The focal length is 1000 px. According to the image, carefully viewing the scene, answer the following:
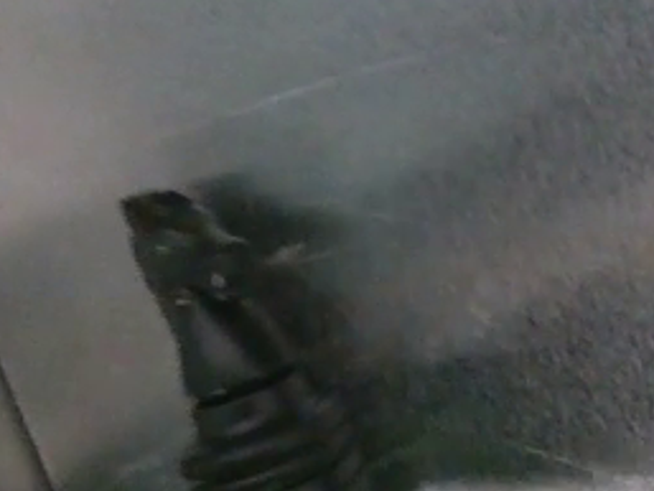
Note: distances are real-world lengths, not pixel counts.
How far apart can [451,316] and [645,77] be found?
0.031 m

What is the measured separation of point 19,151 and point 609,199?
0.219 feet

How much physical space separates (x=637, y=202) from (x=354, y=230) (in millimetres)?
29

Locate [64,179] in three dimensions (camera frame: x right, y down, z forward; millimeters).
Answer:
(-30, -8, 116)

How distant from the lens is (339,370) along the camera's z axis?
4.26 inches

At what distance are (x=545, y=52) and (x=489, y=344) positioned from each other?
3.0 centimetres

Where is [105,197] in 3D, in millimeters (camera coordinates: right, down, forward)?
(-25, -5, 114)

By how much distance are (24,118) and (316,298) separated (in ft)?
0.132

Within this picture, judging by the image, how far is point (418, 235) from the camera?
0.103 m

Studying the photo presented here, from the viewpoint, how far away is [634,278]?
3.78 inches

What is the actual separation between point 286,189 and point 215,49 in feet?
0.054

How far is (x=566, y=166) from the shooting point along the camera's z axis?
3.79 inches

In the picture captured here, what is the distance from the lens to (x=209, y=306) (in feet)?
0.314

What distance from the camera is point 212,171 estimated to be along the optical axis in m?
0.109

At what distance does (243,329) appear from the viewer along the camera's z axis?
0.096m

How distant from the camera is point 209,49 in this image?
0.107 m

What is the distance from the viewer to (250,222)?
0.357 feet

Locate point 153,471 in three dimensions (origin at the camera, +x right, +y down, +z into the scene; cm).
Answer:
(-2.0, 2.7, 11.8)
